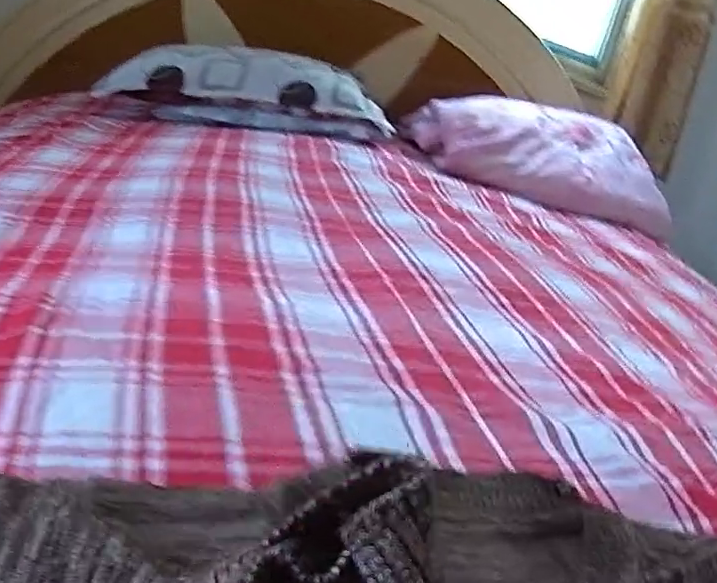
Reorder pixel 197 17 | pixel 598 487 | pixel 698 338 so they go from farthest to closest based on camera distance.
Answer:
pixel 197 17, pixel 698 338, pixel 598 487

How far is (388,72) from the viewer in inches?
61.20

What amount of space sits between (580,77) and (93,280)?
162.4 cm

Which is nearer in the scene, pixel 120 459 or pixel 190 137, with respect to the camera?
pixel 120 459

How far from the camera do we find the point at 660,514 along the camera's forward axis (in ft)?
1.097

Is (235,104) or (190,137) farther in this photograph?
(235,104)

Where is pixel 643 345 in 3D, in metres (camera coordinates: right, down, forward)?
(0.311, 0.048, 0.624)

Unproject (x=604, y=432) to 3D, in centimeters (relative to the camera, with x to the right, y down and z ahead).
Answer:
(18.0, 9.8, 41.4)

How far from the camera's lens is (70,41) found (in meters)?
1.373

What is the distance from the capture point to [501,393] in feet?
1.422

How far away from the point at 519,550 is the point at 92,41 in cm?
156.4

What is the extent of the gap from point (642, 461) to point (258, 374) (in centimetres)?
27.2

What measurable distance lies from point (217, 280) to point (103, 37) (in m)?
1.227

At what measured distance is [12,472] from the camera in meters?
0.257

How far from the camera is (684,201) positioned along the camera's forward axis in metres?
1.857

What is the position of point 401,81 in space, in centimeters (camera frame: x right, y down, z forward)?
(10.0, -56.5, 156.9)

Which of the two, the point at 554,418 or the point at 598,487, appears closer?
the point at 598,487

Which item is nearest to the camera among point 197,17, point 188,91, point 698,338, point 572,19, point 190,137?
point 698,338

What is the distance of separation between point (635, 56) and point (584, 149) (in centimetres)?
51.9

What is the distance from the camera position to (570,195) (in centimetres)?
122.1

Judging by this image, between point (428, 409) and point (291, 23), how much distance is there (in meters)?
1.350

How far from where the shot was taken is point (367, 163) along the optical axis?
110.1cm

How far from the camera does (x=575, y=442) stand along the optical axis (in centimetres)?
39.2
